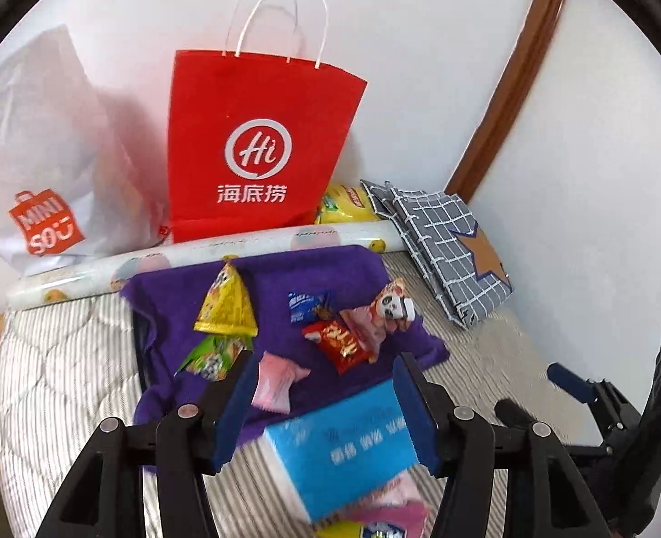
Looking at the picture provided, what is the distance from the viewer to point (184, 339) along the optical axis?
0.27 m

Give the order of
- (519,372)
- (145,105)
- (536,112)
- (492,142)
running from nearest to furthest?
(145,105)
(519,372)
(536,112)
(492,142)

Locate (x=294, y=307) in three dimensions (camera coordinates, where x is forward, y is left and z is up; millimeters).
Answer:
(338, 43, -46)

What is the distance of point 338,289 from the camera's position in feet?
1.30

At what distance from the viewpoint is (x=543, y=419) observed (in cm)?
32.6

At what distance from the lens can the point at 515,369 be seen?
1.288ft

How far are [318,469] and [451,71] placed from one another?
67.7cm

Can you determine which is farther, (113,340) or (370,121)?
(370,121)

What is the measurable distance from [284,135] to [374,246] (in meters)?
0.23

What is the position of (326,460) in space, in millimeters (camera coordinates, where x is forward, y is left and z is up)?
(180, 2, -147)

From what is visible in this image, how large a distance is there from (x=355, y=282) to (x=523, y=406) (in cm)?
35.3

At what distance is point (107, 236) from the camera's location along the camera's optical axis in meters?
0.26

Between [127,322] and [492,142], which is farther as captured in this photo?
[492,142]

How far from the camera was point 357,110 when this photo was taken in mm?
452

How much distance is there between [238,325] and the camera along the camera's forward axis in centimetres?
29.4

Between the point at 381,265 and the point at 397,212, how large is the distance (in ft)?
0.45

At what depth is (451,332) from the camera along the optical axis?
41.3 centimetres

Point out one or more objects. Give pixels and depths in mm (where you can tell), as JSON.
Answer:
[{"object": "rolled sheet", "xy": [211, 248], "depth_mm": 328}, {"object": "green pack", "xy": [211, 356], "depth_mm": 225}, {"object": "red paper bag", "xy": [256, 156], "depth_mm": 324}, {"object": "white plastic bag", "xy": [47, 166]}, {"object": "panda-print pack", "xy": [387, 307], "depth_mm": 318}, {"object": "purple towel", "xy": [274, 275], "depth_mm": 375}]
